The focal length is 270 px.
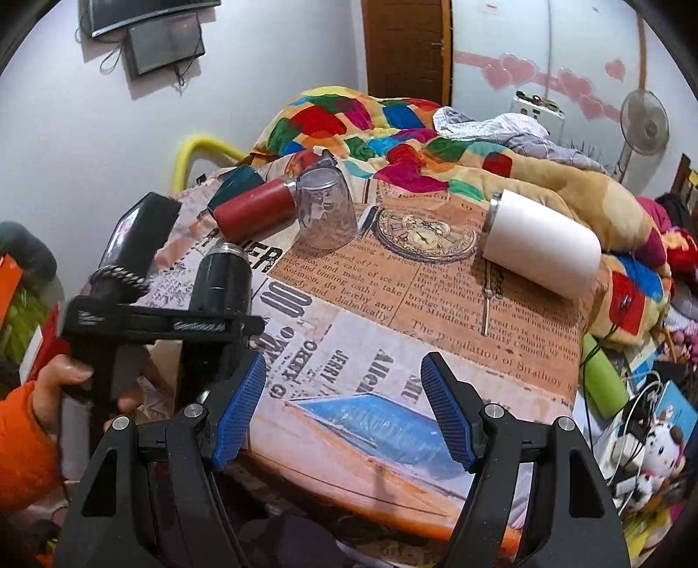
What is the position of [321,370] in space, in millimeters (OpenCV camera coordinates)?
(-17, 73, 233)

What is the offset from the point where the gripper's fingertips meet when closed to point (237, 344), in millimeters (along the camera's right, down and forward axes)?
(-75, 4, 54)

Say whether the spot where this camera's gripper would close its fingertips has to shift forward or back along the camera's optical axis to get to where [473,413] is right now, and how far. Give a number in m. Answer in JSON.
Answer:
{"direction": "back", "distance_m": 0.054}

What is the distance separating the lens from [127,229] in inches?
5.12

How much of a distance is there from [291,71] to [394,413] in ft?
6.985

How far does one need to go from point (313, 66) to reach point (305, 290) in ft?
7.296

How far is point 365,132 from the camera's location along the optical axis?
2.499ft

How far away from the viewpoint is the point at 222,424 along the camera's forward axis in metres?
0.073

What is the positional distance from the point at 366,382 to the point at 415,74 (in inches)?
110.50

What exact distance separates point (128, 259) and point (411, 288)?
0.251 metres

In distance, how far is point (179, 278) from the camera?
33.6cm

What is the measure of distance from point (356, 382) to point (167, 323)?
6.16 inches

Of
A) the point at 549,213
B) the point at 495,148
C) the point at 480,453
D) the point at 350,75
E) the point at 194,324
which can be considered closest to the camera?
the point at 480,453

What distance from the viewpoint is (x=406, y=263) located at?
0.971 ft

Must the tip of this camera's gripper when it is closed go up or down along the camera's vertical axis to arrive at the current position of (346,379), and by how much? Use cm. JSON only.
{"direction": "down", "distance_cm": 4.2}

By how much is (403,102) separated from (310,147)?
534 millimetres

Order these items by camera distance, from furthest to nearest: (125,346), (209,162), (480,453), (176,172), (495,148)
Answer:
(209,162)
(176,172)
(495,148)
(125,346)
(480,453)

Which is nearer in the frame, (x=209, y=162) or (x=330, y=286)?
(x=330, y=286)

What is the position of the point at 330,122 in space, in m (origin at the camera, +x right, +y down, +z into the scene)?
(-0.029, -0.494, 0.694)

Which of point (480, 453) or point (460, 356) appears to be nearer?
point (480, 453)

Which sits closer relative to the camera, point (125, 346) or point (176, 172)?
point (125, 346)

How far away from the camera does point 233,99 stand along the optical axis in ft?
3.918

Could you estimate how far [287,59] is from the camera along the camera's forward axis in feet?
4.474

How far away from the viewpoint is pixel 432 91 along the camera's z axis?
1.966 m

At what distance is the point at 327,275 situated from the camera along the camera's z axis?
300 mm

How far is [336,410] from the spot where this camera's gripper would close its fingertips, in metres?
0.102

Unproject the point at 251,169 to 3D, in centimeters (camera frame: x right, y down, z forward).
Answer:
(-13.5, -18.1, 36.6)
